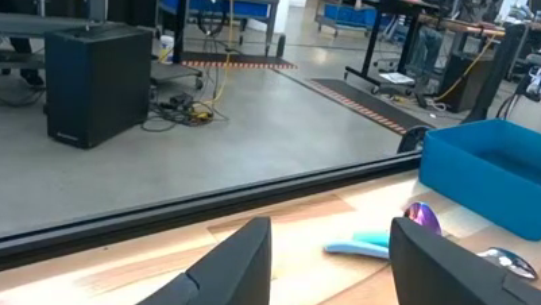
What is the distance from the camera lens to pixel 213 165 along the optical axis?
2.458 m

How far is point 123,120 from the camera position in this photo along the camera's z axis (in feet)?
8.527

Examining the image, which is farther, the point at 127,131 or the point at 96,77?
the point at 127,131

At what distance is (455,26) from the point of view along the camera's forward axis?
13.745ft

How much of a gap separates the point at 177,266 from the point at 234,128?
2689 millimetres

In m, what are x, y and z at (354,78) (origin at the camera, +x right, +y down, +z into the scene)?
(0.969, -0.847, 5.017)

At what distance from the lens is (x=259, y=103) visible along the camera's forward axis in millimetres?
3643

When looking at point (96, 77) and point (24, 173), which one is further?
point (96, 77)

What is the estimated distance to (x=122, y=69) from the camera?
2418 millimetres

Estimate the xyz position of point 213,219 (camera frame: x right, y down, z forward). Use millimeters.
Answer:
(-54, 65, 425)

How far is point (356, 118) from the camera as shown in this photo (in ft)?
12.223

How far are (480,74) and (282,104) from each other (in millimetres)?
2012

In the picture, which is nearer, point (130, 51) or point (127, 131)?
point (130, 51)

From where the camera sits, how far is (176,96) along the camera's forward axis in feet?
10.842

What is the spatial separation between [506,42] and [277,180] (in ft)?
11.258

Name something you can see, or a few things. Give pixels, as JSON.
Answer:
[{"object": "purple-headed spoon", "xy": [421, 216]}]

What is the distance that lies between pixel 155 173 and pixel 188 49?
225.5 cm

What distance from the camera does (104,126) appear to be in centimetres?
242.5
